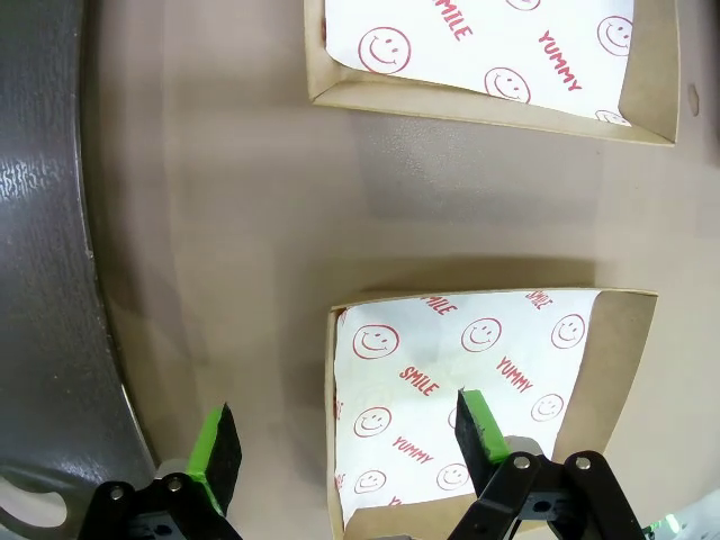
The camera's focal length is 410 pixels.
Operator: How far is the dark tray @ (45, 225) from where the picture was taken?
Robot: About 13.1 cm from the camera.
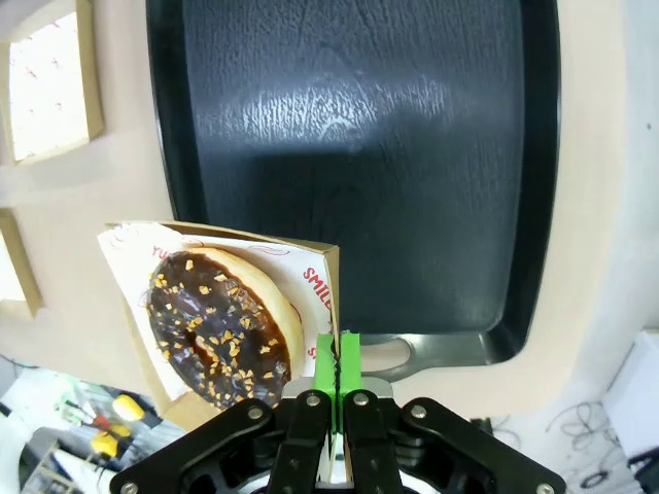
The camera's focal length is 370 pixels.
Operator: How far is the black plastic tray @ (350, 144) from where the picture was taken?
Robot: About 26.0 cm from the camera.
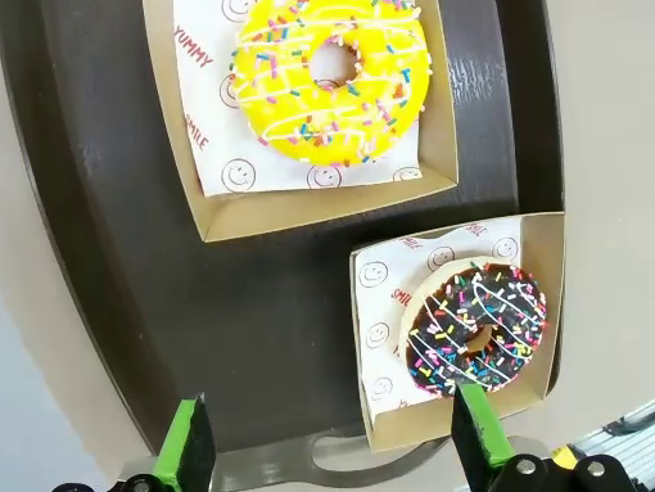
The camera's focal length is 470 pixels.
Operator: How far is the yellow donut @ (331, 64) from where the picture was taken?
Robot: About 21.8 cm from the camera.
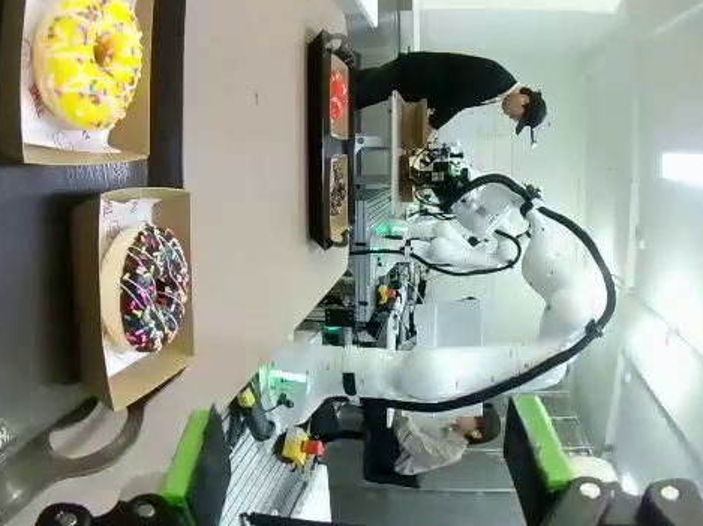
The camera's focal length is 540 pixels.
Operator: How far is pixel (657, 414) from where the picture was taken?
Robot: About 317.2 cm from the camera.
